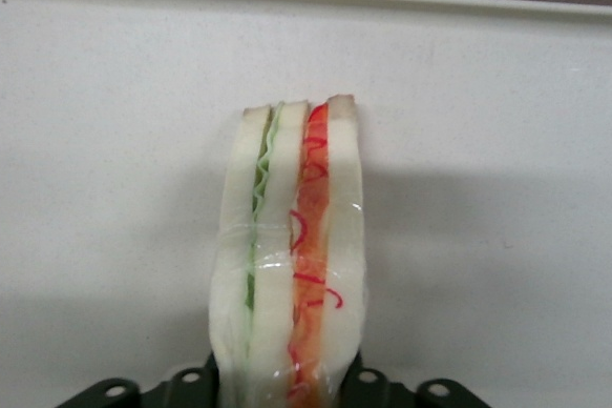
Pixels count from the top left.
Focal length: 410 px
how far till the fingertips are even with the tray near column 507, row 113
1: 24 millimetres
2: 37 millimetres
2
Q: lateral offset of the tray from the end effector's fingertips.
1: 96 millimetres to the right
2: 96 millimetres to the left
1
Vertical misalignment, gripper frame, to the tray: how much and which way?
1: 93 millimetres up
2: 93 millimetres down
1
